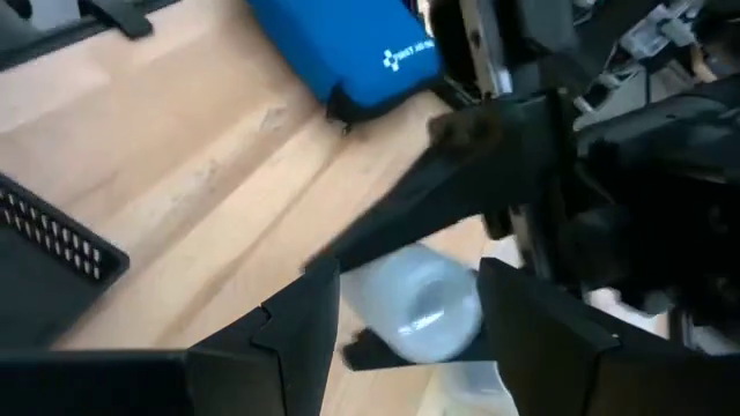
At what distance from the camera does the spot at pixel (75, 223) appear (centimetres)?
21.2 cm.
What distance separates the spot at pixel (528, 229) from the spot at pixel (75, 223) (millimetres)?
239 mm.
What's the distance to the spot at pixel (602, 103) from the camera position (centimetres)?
193.6 cm.
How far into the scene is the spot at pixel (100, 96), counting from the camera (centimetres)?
29.9 cm.
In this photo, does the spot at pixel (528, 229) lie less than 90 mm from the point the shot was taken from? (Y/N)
N.
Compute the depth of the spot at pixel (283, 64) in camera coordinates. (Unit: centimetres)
40.3 cm.
